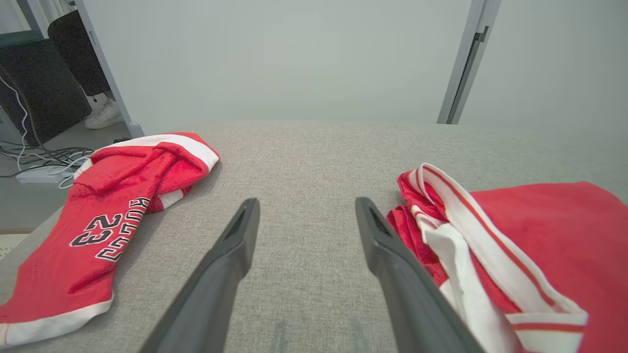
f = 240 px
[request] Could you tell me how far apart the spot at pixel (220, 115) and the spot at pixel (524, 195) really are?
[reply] 704 mm.
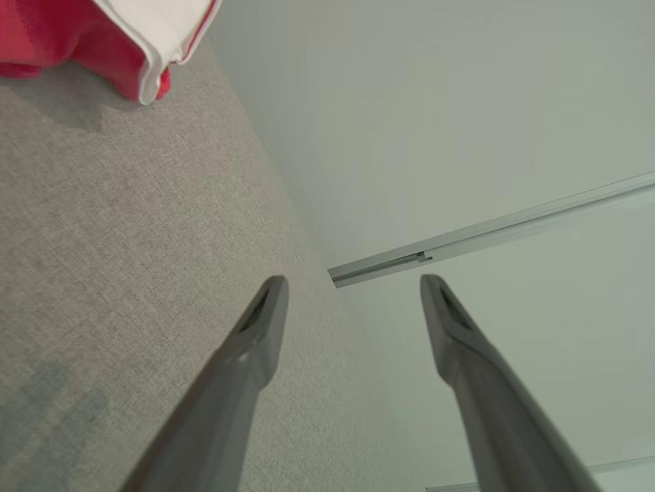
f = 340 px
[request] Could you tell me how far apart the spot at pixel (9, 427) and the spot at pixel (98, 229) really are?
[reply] 83 mm.
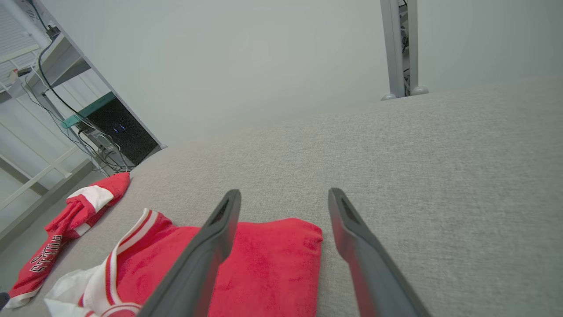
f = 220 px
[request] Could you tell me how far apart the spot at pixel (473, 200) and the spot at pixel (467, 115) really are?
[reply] 119 mm.
